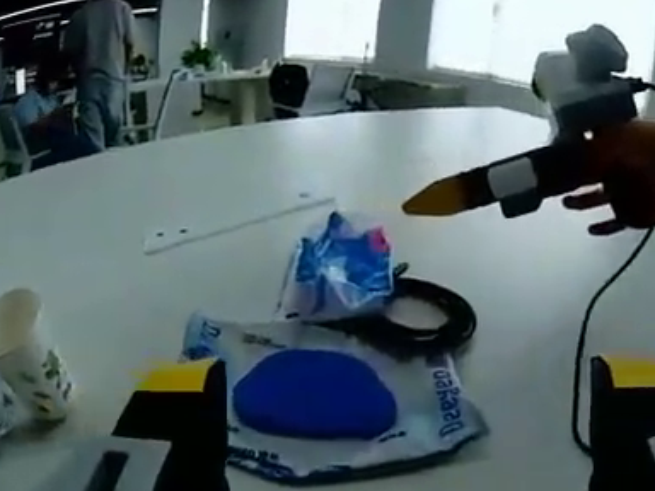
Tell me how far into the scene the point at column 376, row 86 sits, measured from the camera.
278.6 centimeters
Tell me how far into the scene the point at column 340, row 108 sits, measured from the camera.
268.5 centimeters
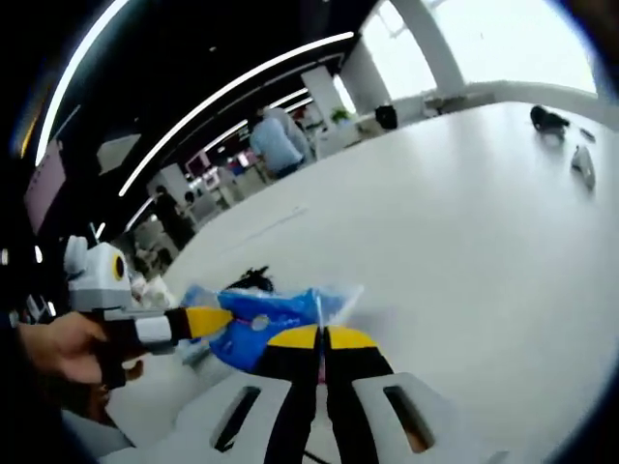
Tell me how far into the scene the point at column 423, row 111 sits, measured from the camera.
188.4 centimeters
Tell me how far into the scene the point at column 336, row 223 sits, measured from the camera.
37.8 centimeters
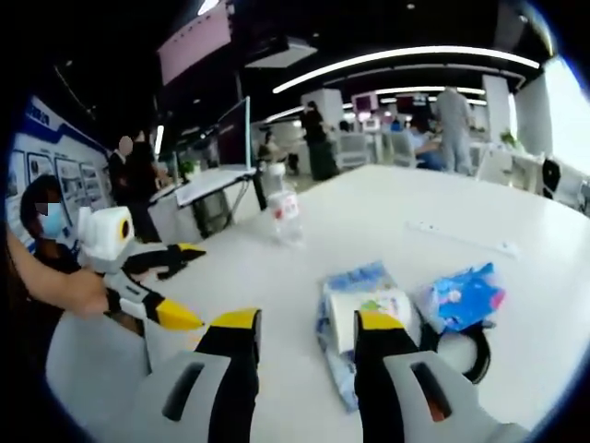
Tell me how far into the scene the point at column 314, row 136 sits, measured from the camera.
341.8 centimeters
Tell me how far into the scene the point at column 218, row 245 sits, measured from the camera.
49.3 centimeters
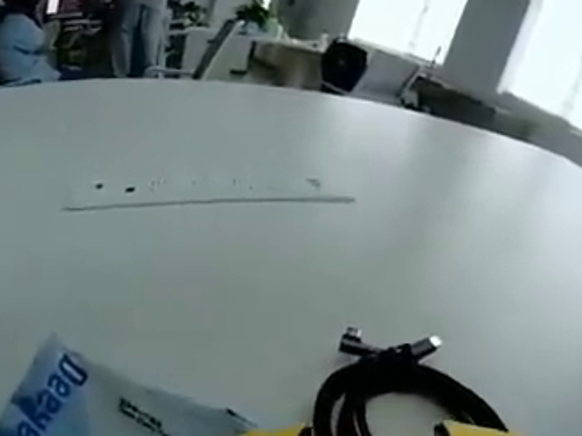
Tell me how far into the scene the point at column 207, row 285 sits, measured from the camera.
24.3 centimeters
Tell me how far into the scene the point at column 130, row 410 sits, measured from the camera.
14.1 centimeters
